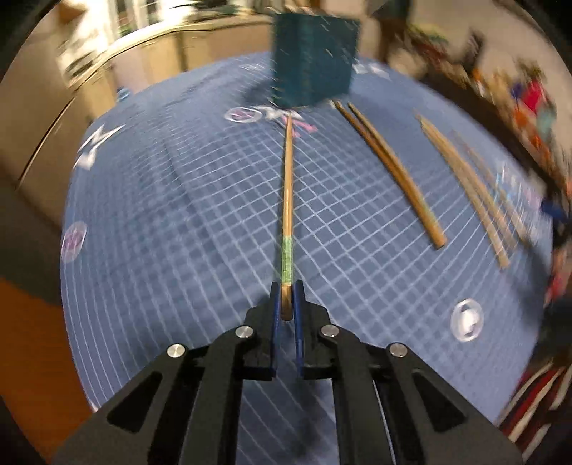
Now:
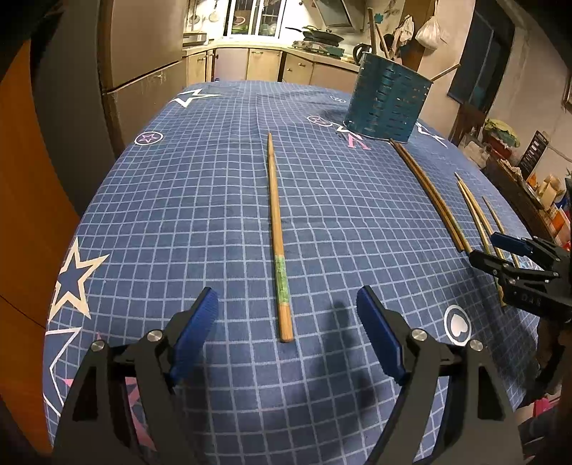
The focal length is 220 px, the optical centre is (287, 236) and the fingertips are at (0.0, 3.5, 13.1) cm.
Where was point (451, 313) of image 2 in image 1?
[460, 310]
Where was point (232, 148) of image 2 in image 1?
[162, 218]
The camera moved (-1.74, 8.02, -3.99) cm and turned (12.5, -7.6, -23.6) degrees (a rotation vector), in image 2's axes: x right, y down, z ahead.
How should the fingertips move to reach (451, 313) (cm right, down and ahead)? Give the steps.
Same point in image 1: (460, 310)
Lens distortion: too large to triangulate
Depth by eye ≈ 13.2 cm
Right of the camera ≈ 13.2 cm
Down from the camera ≈ 6.1 cm
From the fingertips = (right, down, depth) − fingertips = (13.2, 6.1, 13.2) − (0.0, 3.5, 13.1) = (13.2, 2.6, 0.1) cm
Would the fingertips close on that exact spot? no
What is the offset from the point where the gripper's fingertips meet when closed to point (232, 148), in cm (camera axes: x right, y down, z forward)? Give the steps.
Same point in image 1: (162, 218)
Lens distortion: large, but it mostly cancels out here
With the camera's turn undone = (162, 218) rotated by (-12.5, 7.6, 23.6) degrees = (206, 225)
Disparity in y = 225 − 148 = 77 px
Pixels from centre = 225 − 236 = -11 px
Depth = (focal length × move down − pixels from centre × move ahead) / disparity = (220 × 8.02 − (-11) × (-3.99)) / 77 = (1764.4 − 43.89) / 77 = 1720.51 / 77 = 22.3 cm
Right of the camera ≈ -6.1 cm
Down from the camera ≈ -9.7 cm
From the fingertips = (right, down, depth) − fingertips = (-6.1, -9.7, 22.3) − (0.0, 3.5, 13.1) = (-6.1, -13.2, 9.2) cm
Would the fingertips close on that exact spot? no
